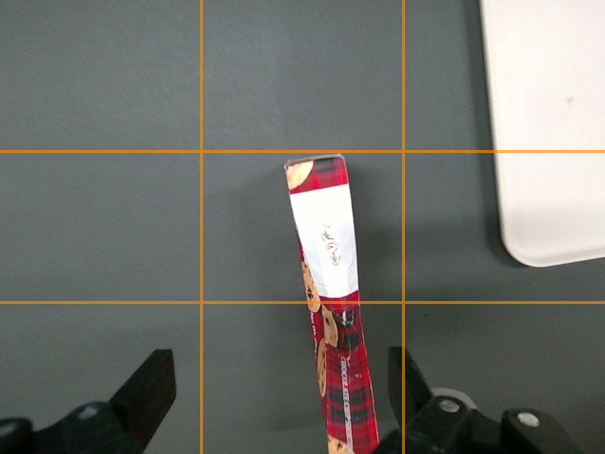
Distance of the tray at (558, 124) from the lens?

About 0.305 metres.

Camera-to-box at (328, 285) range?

0.244 metres, roughly.

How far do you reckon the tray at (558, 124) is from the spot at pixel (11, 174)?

0.474 metres or so.

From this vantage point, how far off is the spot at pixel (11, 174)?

Depth: 0.323 metres.

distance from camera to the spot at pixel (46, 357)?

It's 0.356 metres away.

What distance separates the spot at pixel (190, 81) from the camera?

The camera is 0.306 metres from the spot at pixel (190, 81).

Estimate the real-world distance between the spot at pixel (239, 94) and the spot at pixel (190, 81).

Somewhere around 0.042 metres.

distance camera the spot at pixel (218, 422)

Looks like 0.367 metres.

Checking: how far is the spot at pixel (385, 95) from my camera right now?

It's roughly 0.305 metres from the lens.

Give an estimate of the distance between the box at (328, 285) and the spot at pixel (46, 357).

My estimate is 0.303 metres.

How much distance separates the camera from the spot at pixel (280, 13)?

Its depth is about 0.295 metres.

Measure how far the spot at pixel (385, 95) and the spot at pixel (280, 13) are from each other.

Looks like 0.107 metres.

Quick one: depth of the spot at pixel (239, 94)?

About 0.307 metres from the camera.

